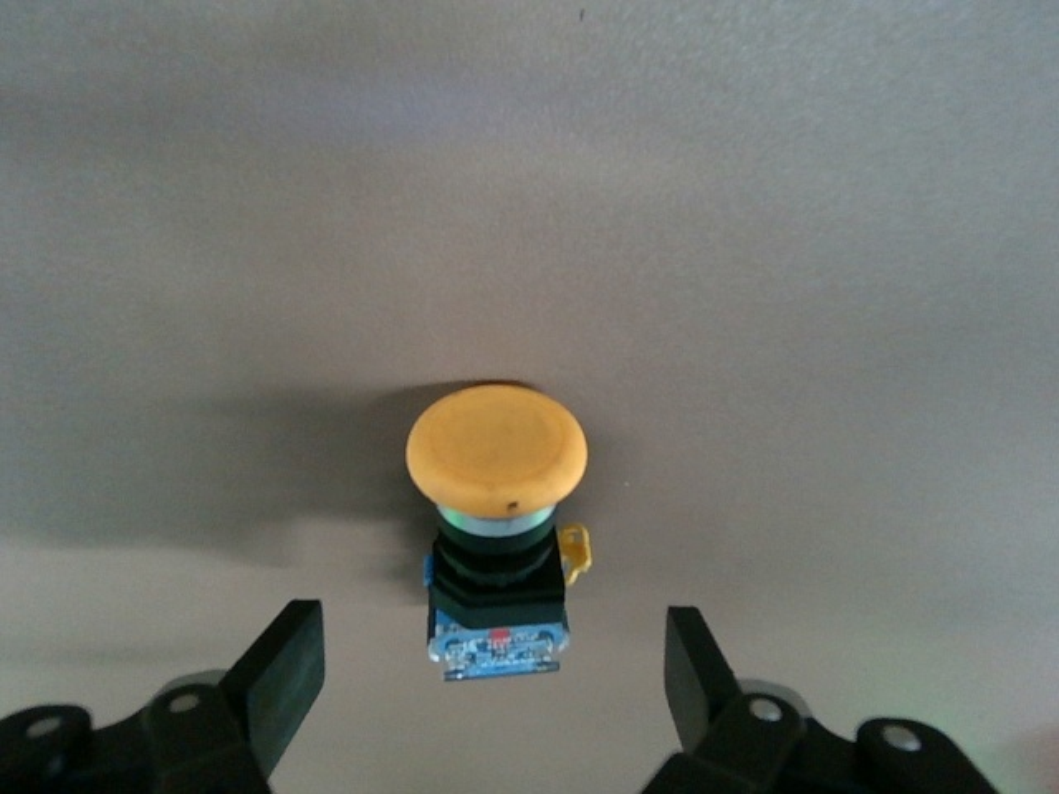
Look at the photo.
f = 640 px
Set the gripper width for the button at (497, 498): how wide is it?
A) 39 mm
B) 26 mm
C) 57 mm
Answer:
A
